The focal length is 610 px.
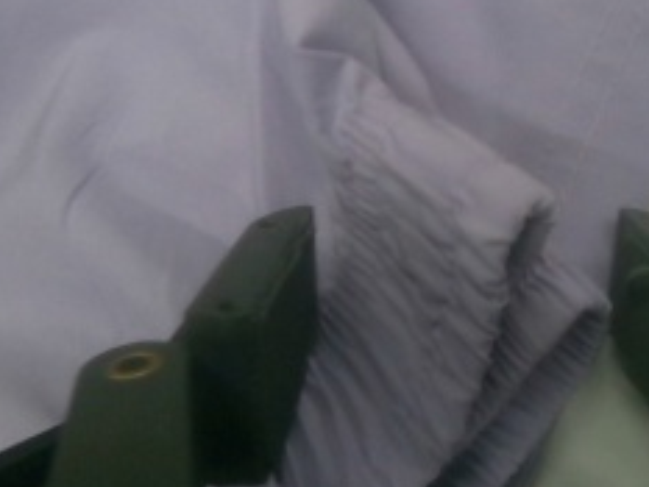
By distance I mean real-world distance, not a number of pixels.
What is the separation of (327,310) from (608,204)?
4.9cm

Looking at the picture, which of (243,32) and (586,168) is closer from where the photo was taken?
(586,168)

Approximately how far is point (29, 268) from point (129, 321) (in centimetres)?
3.9

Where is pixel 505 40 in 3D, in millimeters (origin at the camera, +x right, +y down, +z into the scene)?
(33, -38, 107)

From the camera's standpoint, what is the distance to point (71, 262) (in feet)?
0.481

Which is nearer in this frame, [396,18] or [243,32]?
[396,18]

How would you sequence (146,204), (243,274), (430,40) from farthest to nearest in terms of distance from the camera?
1. (146,204)
2. (430,40)
3. (243,274)

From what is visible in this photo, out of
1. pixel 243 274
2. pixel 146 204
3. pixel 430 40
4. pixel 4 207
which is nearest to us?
pixel 243 274

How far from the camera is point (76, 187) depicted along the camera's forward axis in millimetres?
155

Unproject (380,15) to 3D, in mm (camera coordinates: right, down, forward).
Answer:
(12, -48, 124)

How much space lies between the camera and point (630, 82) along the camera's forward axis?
3.64 inches

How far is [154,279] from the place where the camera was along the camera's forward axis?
0.428 ft

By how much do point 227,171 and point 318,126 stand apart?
2.8cm

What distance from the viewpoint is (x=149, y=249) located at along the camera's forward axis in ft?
0.441

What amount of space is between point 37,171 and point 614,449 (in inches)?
5.90

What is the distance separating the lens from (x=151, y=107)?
0.496 ft

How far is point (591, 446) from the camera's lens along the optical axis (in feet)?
0.321

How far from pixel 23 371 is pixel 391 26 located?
10.8 centimetres

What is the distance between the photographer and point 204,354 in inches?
2.89

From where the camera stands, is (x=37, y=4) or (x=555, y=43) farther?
(x=37, y=4)

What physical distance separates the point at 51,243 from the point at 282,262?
8.9cm

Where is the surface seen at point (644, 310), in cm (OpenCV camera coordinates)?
(4.4, 0.9, 7.8)

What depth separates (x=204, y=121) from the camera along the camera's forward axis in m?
0.141
